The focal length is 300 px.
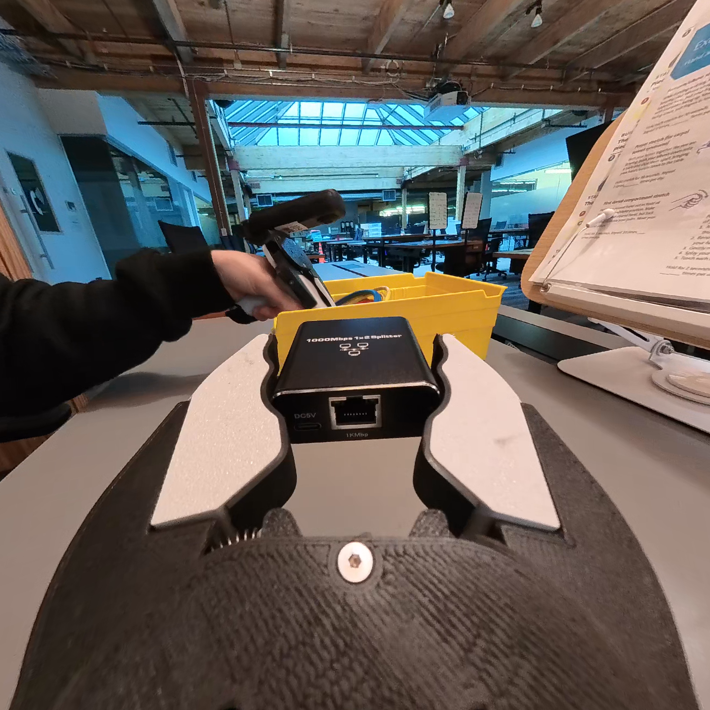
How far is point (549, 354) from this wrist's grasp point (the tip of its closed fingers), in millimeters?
390

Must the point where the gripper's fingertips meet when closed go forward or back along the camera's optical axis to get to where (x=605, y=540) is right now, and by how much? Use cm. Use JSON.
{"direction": "back", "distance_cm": 8.8}

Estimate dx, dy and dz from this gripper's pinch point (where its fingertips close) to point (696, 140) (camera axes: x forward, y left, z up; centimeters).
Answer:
(11.5, -29.7, 17.9)

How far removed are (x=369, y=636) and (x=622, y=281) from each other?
13.53 inches

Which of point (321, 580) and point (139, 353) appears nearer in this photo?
point (321, 580)

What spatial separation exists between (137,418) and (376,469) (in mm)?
270

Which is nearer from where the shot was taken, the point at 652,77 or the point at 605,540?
the point at 605,540

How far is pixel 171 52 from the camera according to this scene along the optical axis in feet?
12.519

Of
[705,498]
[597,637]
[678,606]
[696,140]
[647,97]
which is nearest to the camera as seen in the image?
[597,637]

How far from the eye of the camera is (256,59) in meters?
4.100

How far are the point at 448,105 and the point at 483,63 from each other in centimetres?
82.2

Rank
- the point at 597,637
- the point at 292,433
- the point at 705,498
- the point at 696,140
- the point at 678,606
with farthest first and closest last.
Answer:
1. the point at 696,140
2. the point at 705,498
3. the point at 678,606
4. the point at 292,433
5. the point at 597,637

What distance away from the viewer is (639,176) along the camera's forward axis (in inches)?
11.59

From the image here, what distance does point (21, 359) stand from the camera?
303mm

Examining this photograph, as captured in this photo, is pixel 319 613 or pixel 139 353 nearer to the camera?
pixel 319 613

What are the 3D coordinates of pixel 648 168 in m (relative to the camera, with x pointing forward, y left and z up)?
(0.289, -0.284, 0.181)

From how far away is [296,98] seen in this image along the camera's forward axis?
4.411 metres

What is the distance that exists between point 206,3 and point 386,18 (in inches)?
80.30

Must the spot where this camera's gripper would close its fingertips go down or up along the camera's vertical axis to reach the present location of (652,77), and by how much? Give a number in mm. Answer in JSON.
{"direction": "up", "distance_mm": 289}

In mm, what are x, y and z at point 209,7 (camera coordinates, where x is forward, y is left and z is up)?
(3364, 1639, 3923)

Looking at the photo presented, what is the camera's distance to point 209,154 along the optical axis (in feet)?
14.486

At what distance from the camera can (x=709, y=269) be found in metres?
0.219

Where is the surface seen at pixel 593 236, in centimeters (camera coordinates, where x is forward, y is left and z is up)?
(31.6, -25.3, 12.5)

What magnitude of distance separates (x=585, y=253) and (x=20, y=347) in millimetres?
588

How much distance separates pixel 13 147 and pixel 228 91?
2.581 meters

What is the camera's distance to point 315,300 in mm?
348

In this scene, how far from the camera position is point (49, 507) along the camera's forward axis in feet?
0.715
